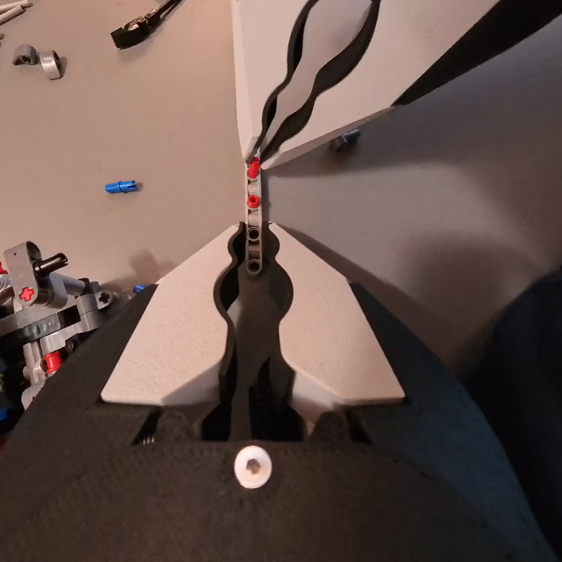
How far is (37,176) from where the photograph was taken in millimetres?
149

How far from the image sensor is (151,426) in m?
0.061

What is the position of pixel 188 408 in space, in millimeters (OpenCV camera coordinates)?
(-21, 28, 68)

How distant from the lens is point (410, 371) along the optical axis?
7.3 centimetres

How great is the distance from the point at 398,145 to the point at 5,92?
0.747ft

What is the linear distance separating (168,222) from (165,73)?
0.305 ft

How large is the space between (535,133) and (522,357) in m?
0.123

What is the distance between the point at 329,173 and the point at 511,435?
136mm

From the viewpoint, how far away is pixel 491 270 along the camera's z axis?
15.9 cm

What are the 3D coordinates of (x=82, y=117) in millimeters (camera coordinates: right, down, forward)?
(-113, -93, 156)

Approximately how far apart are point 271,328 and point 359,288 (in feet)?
0.206

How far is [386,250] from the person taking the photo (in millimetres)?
157

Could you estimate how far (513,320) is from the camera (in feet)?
0.493

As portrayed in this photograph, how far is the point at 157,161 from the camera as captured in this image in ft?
0.511

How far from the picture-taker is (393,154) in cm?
16.5

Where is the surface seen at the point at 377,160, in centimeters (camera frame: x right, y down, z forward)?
(5.1, -6.6, 16.4)

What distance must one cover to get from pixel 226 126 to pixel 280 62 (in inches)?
2.97

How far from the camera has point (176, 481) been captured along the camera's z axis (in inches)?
1.93
